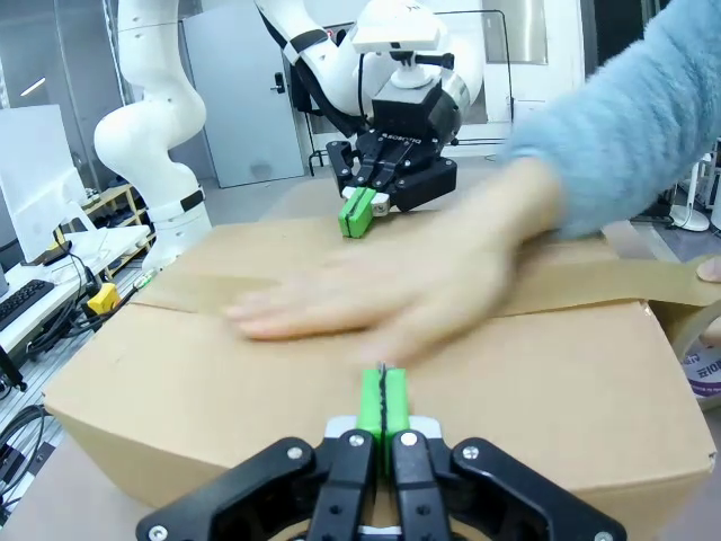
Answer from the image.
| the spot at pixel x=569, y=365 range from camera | 163 mm. |
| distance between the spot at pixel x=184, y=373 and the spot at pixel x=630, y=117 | 326 mm. |
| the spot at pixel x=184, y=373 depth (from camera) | 197 mm. |
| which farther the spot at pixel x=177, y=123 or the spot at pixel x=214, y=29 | The spot at pixel x=214, y=29. |
